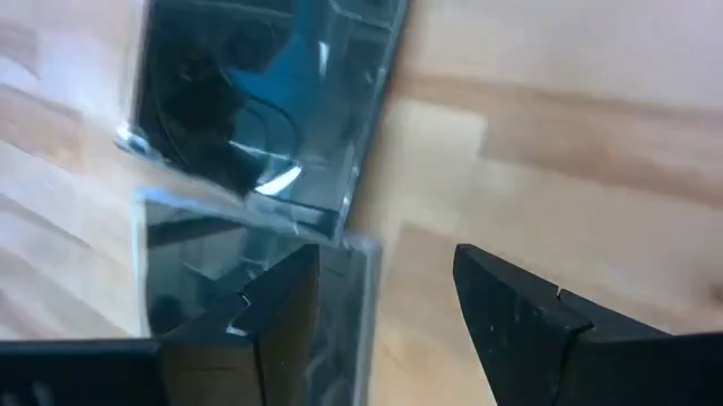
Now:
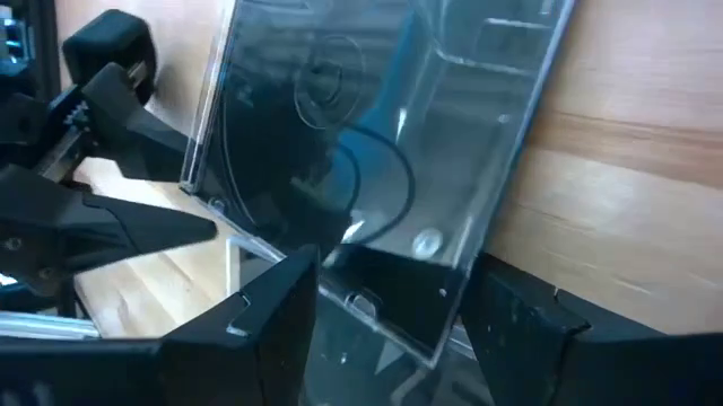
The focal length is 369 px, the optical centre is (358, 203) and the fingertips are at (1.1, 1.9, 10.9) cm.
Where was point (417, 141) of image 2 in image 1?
[319, 85]
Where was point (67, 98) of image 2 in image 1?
out of view
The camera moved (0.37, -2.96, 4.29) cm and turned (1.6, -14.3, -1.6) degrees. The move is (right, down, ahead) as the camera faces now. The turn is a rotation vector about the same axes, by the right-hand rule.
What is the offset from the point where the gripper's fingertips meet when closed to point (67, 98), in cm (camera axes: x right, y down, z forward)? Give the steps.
Same point in image 1: out of view, so can't triangulate
Depth by eye ≈ 17.7 cm
Right of the camera ≈ -14.2 cm
Down from the camera ≈ -5.1 cm
Offset = (right, down, depth) - fingertips = (-14.2, -5.1, 17.7) - (1.1, 1.9, 10.9) = (-15.3, -7.0, 6.8) cm
If I closed now, would that point be between the fingertips? no
